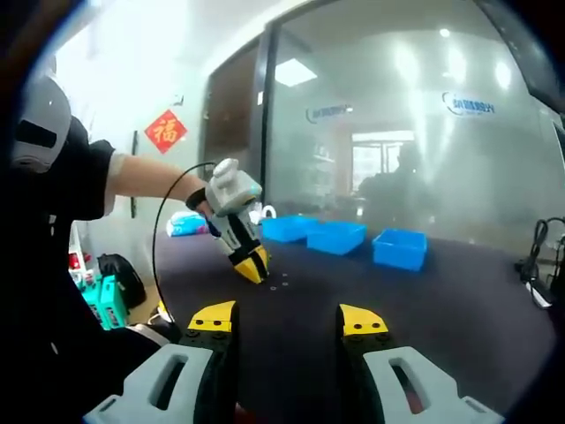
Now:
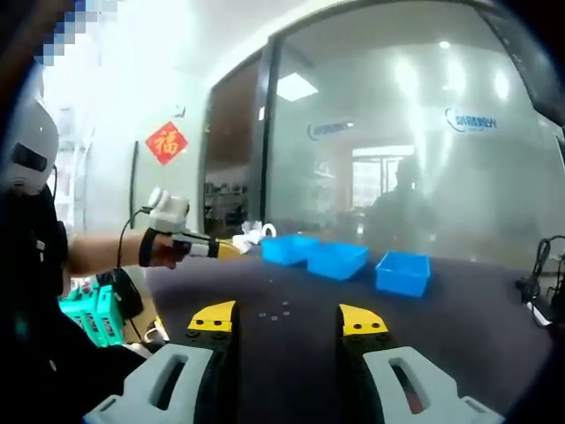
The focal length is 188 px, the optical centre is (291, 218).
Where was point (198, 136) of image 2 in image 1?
[197, 123]
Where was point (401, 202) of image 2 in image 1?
[401, 186]
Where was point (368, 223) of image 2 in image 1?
[368, 205]
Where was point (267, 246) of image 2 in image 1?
[267, 226]
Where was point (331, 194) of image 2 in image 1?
[331, 179]
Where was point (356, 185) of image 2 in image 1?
[356, 170]
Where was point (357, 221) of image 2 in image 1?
[357, 204]
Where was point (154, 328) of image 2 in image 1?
[158, 314]
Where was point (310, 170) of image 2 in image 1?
[309, 155]
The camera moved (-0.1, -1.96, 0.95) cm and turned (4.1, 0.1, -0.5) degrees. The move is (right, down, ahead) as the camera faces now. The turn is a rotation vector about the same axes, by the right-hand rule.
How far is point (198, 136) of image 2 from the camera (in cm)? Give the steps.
Match in image 1: (197, 123)
Lens distortion: too large to triangulate
Depth ≈ 157.6 cm
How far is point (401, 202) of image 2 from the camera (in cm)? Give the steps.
Match in image 1: (401, 186)
Lens distortion: too large to triangulate
Depth ≈ 61.2 cm
